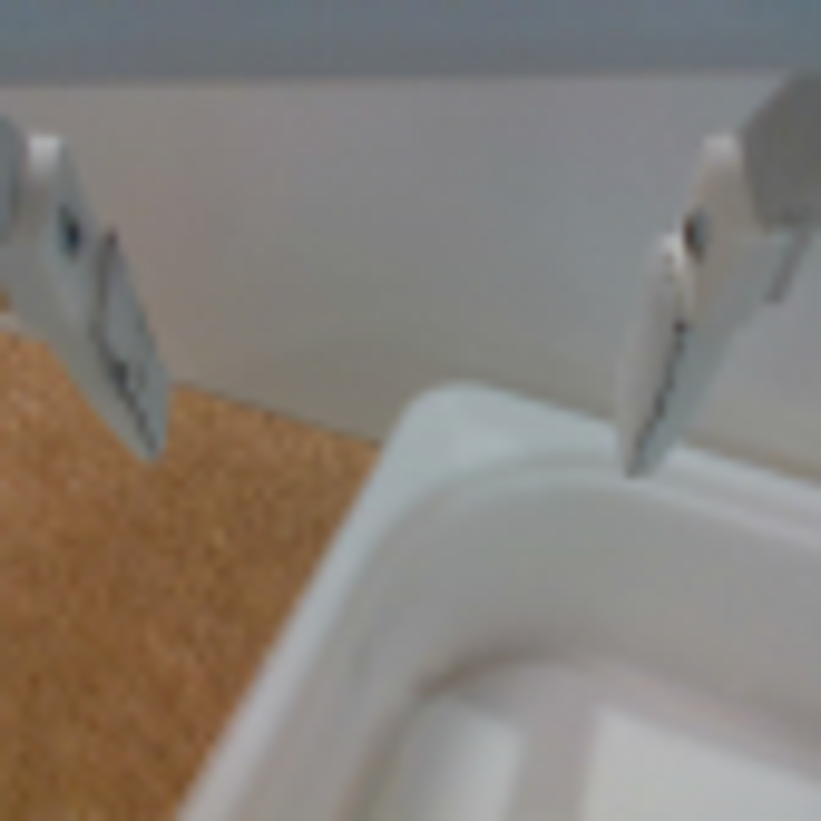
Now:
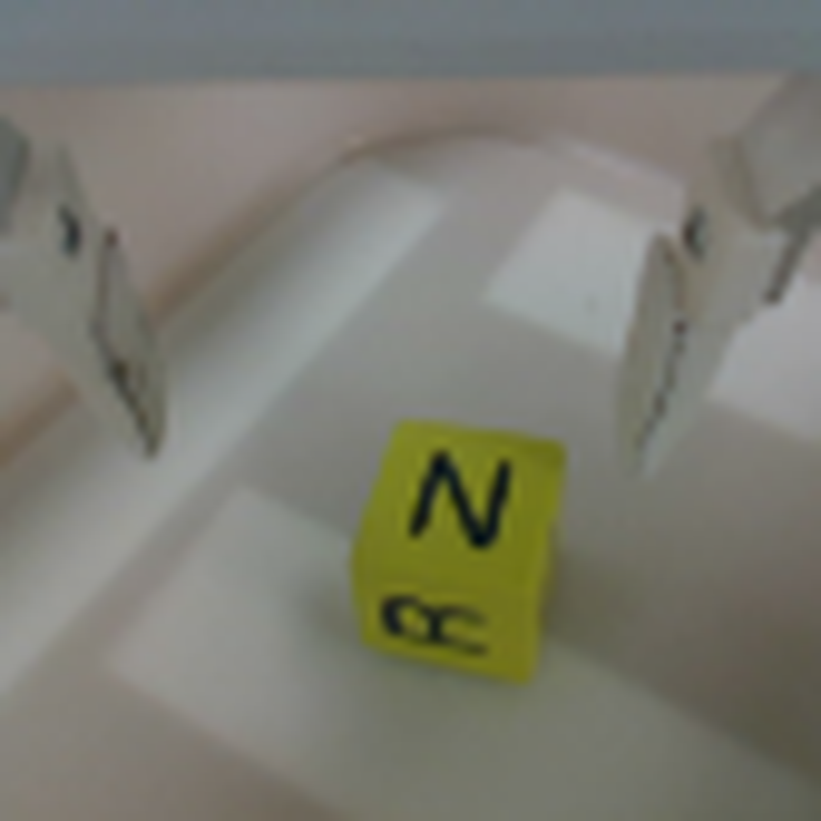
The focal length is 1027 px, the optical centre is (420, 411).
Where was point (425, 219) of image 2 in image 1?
[514, 763]
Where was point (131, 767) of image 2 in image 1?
out of view
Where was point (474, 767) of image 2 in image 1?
out of view
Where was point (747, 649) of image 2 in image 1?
out of view
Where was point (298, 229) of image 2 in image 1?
[417, 790]
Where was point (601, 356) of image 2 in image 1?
out of view
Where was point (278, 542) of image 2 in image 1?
out of view
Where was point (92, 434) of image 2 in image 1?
out of view
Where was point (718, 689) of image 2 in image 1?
out of view
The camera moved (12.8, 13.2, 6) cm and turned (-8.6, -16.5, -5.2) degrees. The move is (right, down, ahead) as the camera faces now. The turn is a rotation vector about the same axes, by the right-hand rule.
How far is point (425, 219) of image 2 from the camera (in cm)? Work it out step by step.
Match in image 1: (514, 763)
Lens distortion: small
Without the rotation = (514, 763) rotated by (8.6, 16.5, 5.2) degrees = (791, 635)
Disparity in y = 635 − 219 = 416 px
Pixels from centre = 635 − 411 = 224 px
Depth = (focal length × move down − pixels from centre × move ahead) / disparity = (1027 × 13.2 − 224 × 6) / 416 = (13556.4 − 1344) / 416 = 12212.4 / 416 = 29.4 cm
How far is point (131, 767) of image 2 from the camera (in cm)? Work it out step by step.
Match in image 1: out of view, so can't triangulate
Estimated depth ≈ 20.2 cm
